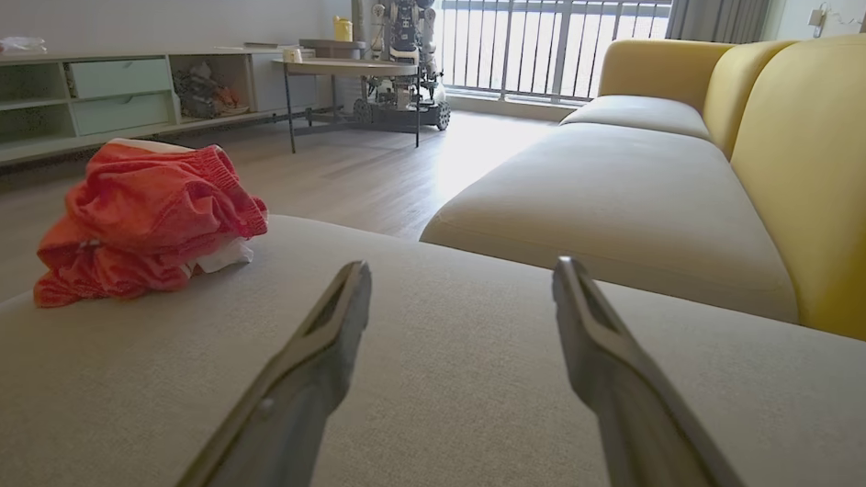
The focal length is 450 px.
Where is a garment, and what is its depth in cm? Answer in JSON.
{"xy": [151, 225], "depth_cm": 37.8}
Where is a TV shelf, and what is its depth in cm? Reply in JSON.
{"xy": [49, 96], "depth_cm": 178.3}
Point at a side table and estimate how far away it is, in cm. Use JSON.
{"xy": [343, 65], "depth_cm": 236.2}
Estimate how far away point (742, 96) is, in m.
1.521
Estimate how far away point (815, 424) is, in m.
0.298
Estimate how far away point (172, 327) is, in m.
0.376
